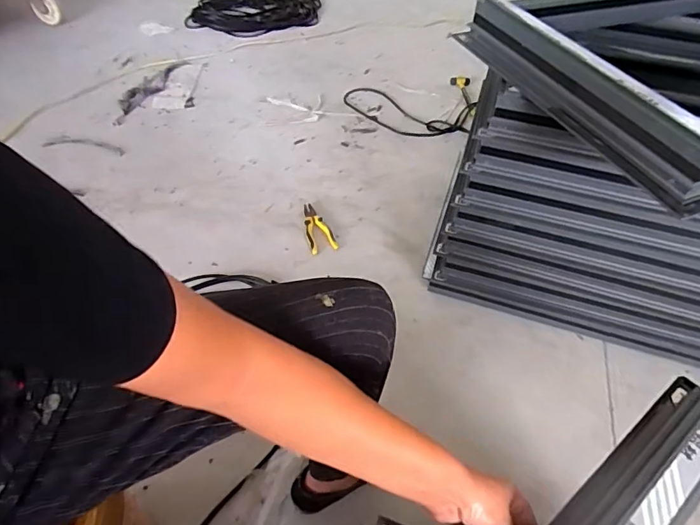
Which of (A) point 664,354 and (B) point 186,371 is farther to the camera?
(A) point 664,354

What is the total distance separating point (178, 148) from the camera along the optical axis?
1.541 metres

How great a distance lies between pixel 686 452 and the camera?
46.1 cm

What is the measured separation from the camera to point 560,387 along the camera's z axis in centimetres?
102.5

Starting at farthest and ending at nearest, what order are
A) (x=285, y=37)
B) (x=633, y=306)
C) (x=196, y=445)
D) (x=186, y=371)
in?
(x=285, y=37) > (x=633, y=306) > (x=196, y=445) > (x=186, y=371)

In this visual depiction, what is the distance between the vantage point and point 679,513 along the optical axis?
0.422 m

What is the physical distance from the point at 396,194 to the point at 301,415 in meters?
1.100

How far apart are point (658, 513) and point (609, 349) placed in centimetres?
75.2

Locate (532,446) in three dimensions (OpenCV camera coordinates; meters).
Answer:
(0.355, 0.359, 0.912)

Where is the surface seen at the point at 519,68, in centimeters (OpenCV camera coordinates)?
(28.2, -32.3, 78.0)

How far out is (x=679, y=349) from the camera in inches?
40.74

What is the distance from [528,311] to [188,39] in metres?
1.736

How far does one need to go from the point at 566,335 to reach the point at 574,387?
0.451 feet

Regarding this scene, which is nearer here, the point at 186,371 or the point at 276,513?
the point at 186,371

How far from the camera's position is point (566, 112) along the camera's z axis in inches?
28.44

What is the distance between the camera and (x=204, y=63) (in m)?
1.859

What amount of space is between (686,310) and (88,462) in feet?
3.577

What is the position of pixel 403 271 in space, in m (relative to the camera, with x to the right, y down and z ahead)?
(0.140, 0.023, 1.228)

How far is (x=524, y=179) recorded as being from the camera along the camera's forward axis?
87.4 centimetres

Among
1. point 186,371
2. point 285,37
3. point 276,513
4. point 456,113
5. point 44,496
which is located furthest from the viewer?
point 285,37

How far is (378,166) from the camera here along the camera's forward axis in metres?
1.513

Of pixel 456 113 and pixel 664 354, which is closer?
pixel 664 354

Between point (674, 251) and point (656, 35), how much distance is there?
1.712 feet
